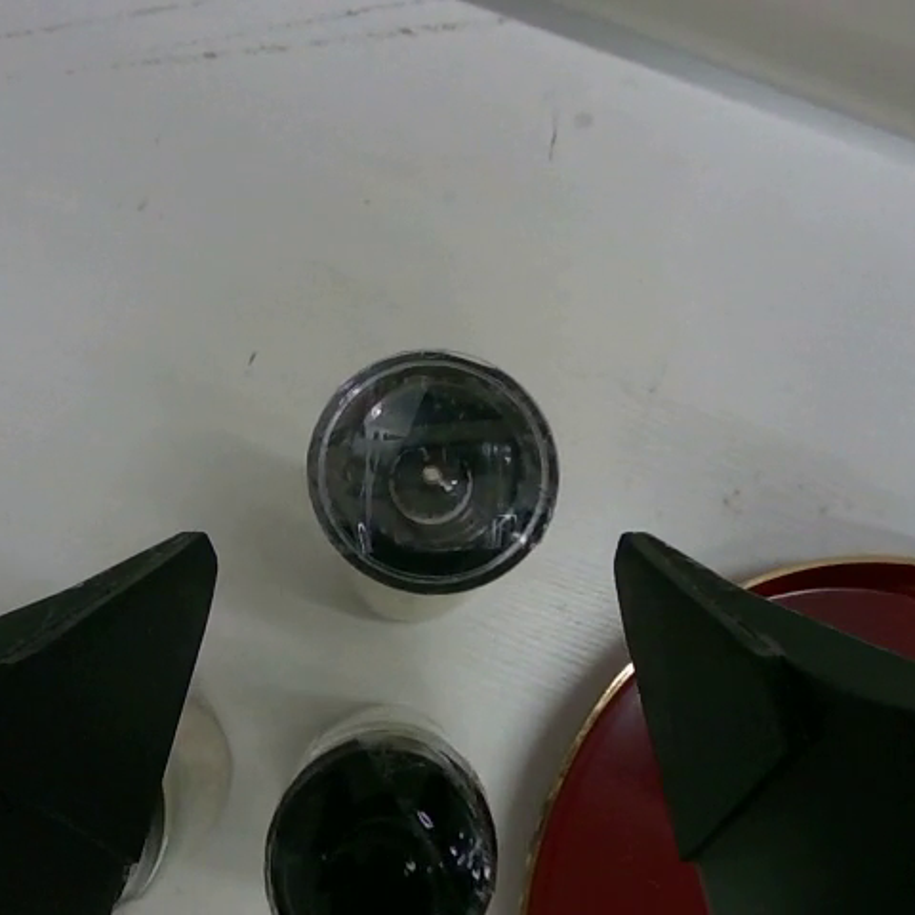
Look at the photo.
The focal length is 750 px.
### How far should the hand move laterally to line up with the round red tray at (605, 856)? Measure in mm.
70 millimetres right

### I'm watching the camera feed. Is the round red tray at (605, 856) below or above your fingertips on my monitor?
below

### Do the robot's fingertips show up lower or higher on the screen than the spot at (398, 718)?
higher

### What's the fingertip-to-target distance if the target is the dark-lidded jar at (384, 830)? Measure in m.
0.073 metres

